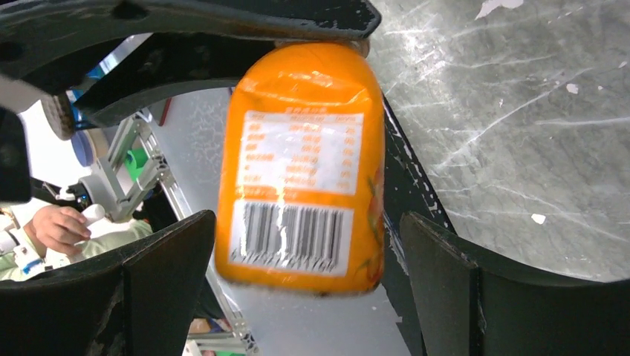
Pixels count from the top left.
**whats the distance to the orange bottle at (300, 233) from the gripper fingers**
0.054 meters

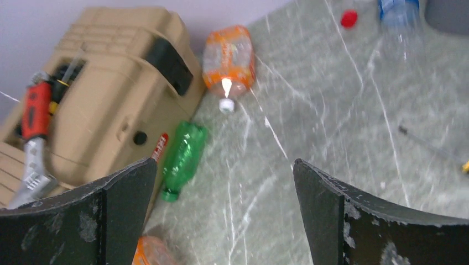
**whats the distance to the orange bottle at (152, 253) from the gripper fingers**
0.332 meters

